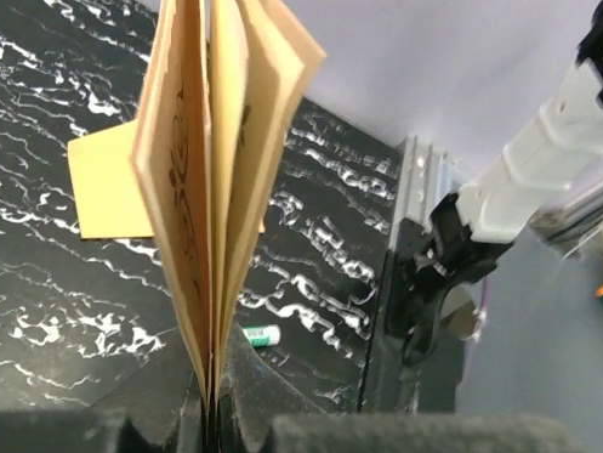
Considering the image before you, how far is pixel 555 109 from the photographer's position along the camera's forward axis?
1.550 feet

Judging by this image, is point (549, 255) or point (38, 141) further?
point (549, 255)

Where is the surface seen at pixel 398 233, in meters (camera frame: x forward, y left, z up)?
(0.764, -0.132, -0.011)

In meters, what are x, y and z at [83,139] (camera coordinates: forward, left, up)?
(0.586, 0.254, 0.103)

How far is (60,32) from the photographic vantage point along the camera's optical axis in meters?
0.668

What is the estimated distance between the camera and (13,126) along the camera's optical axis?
0.551m

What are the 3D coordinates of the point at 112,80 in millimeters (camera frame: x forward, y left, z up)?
(665, 247, 190)

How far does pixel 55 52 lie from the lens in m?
0.643

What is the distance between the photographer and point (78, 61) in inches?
25.77

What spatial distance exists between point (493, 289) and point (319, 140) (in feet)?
1.080

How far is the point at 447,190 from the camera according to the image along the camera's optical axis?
2.890 feet

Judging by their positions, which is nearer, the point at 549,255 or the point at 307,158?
the point at 307,158

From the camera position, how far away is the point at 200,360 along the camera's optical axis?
3.50 inches

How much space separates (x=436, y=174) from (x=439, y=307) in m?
0.282

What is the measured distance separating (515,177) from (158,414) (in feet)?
1.683

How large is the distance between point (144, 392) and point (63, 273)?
17.86 inches

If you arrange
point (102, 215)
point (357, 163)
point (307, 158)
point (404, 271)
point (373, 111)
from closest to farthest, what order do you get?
1. point (102, 215)
2. point (404, 271)
3. point (307, 158)
4. point (357, 163)
5. point (373, 111)

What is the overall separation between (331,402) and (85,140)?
1.329 feet

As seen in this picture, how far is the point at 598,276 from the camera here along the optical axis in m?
0.950

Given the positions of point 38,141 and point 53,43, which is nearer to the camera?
point 38,141

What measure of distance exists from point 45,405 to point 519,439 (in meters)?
0.464

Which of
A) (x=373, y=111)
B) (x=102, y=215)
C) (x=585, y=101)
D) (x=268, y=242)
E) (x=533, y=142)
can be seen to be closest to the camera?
(x=585, y=101)

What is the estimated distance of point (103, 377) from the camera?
1.480ft
